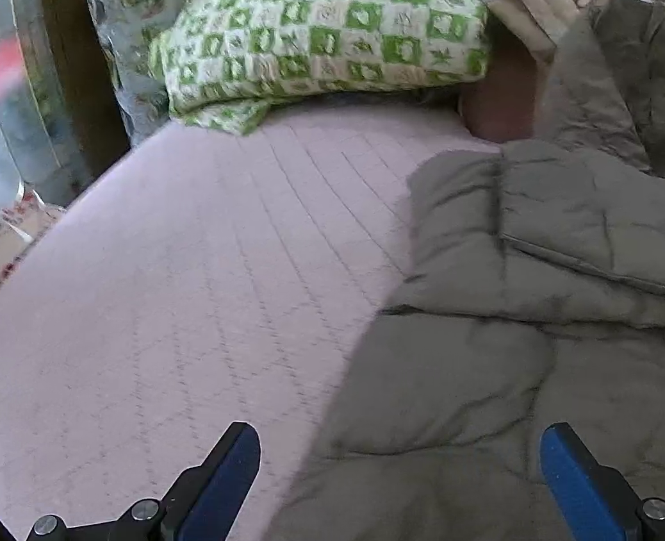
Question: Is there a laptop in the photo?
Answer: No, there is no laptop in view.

Question: Distance of pixel <468, 106> relative to the green-and-white checked pillow at <327, 33> (millimeters)?
Answer: 230 mm

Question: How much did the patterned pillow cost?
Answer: The photo can't show what the pillow cost, so I can't tell.

Question: How far from the camera would you say the coat at <596, 379> is (millimeters)?
Answer: 164 mm

Question: At what distance from the camera does pixel <275, 22> appear (millimeters)?
Answer: 445 mm

Question: The green-and-white checked pillow at <327, 33> nearer to the lens than pixel <577, 349>? True or false?
Answer: False

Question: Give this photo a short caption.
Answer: Puffy padded fabric on a pale bed

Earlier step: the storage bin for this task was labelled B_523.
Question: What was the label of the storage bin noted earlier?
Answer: The storage bin was labelled B_523.

